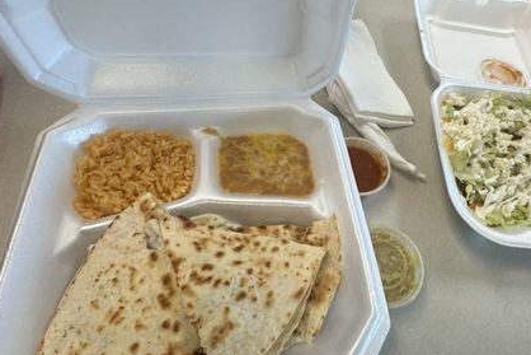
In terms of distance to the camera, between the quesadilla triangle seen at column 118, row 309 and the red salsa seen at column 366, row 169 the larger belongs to the red salsa.
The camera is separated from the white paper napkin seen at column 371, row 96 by 0.387 m.
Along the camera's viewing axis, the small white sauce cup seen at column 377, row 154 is 0.359 m out.
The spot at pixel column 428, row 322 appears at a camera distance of 0.308 m.
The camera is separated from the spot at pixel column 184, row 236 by 0.276 m.
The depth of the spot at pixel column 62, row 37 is 0.284 m.
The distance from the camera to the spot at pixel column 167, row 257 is 0.267 m.
